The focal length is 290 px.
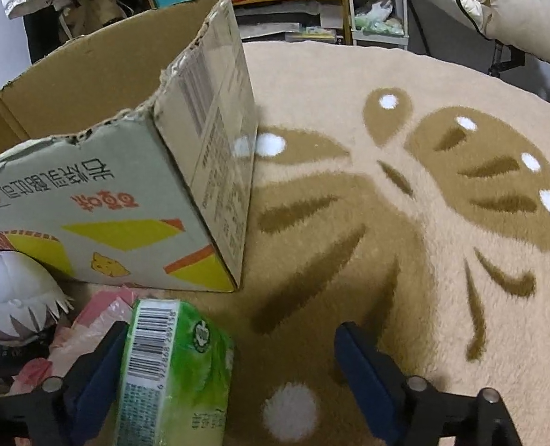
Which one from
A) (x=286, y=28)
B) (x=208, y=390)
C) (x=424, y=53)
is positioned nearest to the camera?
(x=208, y=390)

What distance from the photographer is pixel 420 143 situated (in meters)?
0.19

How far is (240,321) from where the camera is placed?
13.7 cm

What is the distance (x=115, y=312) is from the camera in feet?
0.38

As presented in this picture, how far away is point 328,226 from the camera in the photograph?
162mm

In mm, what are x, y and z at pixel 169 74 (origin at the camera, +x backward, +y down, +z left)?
(-66, -41, 27)

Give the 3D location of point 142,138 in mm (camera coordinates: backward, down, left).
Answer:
(-61, -21, 30)

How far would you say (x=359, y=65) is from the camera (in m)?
0.30

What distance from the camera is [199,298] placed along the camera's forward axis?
0.480ft

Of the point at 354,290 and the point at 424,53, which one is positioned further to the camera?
the point at 424,53

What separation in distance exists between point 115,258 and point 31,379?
72 millimetres

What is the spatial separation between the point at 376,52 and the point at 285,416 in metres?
0.42

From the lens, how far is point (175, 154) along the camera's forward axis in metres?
0.07

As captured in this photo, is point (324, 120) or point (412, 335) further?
point (324, 120)

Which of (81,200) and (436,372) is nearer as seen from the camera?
(81,200)

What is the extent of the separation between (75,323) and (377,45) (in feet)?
3.56

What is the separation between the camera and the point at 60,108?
18.9 centimetres

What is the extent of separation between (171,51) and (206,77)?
0.11 m

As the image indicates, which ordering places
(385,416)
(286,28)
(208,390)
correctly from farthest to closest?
(286,28) > (208,390) > (385,416)

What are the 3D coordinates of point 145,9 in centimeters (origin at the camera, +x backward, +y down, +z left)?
(-85.3, -89.7, 48.2)

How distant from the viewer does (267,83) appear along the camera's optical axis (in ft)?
0.93

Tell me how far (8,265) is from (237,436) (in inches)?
5.53

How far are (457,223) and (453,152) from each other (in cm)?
6.9
